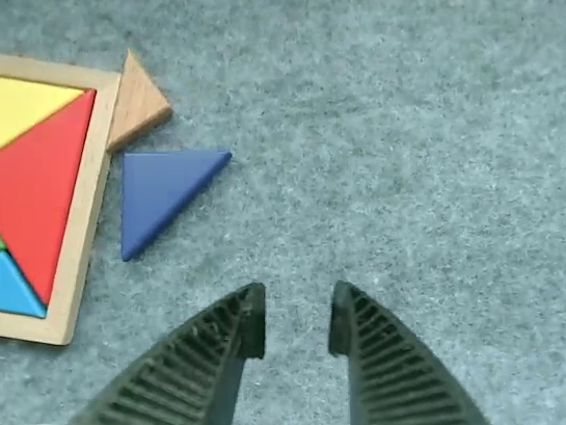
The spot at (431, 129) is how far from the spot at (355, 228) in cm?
Straight line: 5.8 cm.
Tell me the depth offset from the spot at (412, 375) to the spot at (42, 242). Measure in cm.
Close to 11.3 cm.
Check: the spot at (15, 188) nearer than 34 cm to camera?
Yes.
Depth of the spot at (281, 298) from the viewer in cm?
Approximately 20.5 cm.
